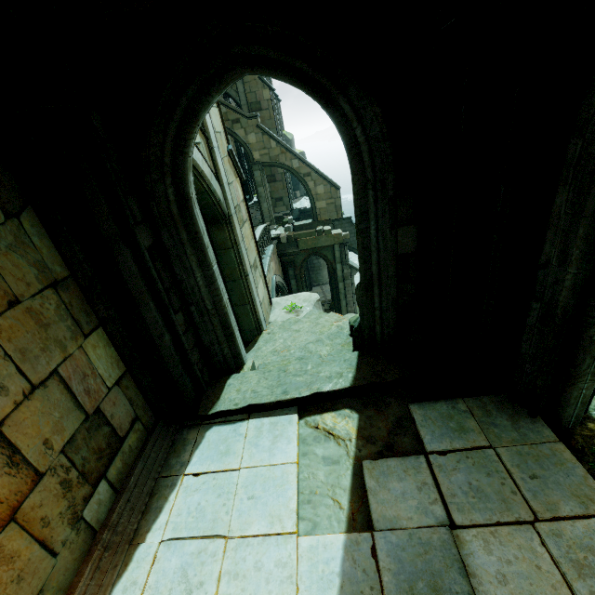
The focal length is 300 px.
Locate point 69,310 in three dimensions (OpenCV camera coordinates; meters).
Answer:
(-2.65, 0.15, 3.45)

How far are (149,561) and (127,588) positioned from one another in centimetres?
25

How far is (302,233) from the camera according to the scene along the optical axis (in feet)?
65.1

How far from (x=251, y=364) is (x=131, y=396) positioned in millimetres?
2181

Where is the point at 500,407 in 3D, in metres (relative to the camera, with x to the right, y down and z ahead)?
(2.84, 1.54, 4.16)

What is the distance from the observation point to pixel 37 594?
268cm

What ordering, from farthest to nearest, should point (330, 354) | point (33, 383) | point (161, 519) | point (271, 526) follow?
point (330, 354), point (161, 519), point (271, 526), point (33, 383)

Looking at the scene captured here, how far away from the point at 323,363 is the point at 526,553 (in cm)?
325

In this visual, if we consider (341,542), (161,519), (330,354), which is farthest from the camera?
(330,354)

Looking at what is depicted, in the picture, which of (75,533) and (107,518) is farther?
(107,518)

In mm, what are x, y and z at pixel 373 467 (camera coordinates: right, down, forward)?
(940, 2105, 3691)

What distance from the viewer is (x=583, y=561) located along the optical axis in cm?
268

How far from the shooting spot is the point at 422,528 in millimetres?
3076

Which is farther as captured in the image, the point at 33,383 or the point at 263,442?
the point at 263,442

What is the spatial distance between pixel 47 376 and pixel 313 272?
27890 millimetres

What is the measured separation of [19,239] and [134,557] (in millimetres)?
3635

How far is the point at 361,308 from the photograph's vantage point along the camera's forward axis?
210 inches

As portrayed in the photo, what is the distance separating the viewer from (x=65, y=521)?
3037 millimetres

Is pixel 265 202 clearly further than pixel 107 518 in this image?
Yes

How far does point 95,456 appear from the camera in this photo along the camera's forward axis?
3.51m

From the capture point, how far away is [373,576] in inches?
112

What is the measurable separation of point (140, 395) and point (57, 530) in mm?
1742

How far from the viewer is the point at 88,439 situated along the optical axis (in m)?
3.46
